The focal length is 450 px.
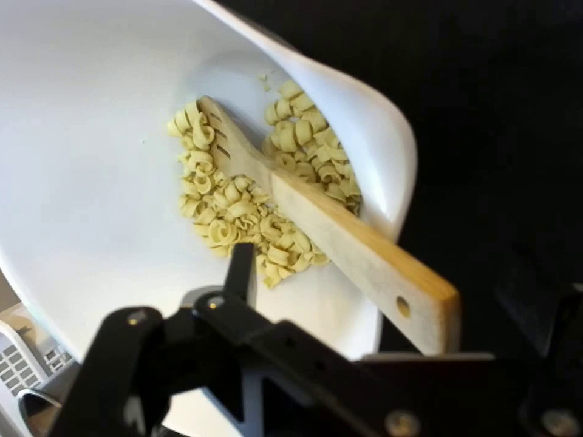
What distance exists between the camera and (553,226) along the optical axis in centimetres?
28.0

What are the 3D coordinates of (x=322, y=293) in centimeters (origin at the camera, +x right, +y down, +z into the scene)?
(2.4, 5.8, 34.3)

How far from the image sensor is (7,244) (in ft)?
0.987

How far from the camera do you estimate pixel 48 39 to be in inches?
10.04

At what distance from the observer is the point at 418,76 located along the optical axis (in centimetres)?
28.1

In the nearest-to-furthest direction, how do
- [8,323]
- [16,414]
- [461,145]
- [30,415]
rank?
[461,145] < [30,415] < [8,323] < [16,414]

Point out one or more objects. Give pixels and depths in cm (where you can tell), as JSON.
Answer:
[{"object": "wooden spatula", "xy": [325, 226]}, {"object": "pasta", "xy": [235, 212], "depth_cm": 36.1}, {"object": "white bowl", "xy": [75, 134], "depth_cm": 31.1}]

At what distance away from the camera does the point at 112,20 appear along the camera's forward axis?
262 mm

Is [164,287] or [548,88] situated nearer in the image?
[548,88]

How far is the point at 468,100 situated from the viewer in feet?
0.894

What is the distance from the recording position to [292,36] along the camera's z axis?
31.2cm

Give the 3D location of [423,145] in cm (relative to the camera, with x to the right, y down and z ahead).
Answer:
(8.9, -4.9, 29.8)

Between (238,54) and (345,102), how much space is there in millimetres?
187

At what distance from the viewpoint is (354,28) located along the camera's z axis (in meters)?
0.288

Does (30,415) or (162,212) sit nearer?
(162,212)

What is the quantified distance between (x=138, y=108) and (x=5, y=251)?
0.133 meters

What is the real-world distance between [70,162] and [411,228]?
0.821ft

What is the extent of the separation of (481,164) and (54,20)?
0.867 ft
